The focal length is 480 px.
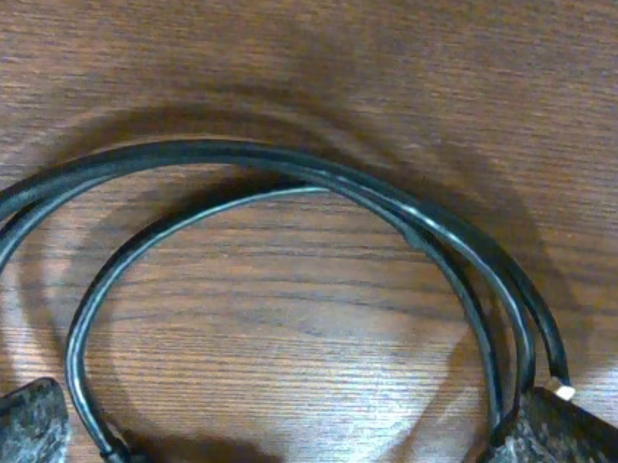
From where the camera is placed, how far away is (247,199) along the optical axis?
13.5cm

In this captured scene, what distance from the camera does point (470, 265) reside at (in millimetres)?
156

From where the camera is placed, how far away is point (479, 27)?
0.133 meters

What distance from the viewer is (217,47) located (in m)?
0.123

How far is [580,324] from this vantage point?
173 millimetres

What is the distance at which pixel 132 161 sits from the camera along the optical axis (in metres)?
0.119

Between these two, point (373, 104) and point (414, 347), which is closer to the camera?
point (373, 104)

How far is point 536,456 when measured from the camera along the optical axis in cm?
8.9

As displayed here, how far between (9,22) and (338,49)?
81 millimetres

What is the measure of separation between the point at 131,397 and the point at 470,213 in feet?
0.405

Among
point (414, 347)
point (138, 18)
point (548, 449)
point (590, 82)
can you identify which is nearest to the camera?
point (548, 449)

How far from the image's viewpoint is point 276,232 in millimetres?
142

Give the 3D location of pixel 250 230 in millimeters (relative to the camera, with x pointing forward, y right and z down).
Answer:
(140, -17, 0)

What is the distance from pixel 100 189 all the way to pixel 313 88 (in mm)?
64

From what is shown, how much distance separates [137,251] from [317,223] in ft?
0.172

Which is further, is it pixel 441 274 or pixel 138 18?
pixel 441 274

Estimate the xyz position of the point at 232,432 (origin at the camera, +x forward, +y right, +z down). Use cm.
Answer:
(16.2, -2.6, 7.0)

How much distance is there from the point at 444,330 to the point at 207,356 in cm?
8.0

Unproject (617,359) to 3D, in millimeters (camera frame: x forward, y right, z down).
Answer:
(181, 117, 49)

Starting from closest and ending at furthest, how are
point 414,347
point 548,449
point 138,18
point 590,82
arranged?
1. point 548,449
2. point 138,18
3. point 590,82
4. point 414,347

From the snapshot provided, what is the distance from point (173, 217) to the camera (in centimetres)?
13.3

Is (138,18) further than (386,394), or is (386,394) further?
(386,394)
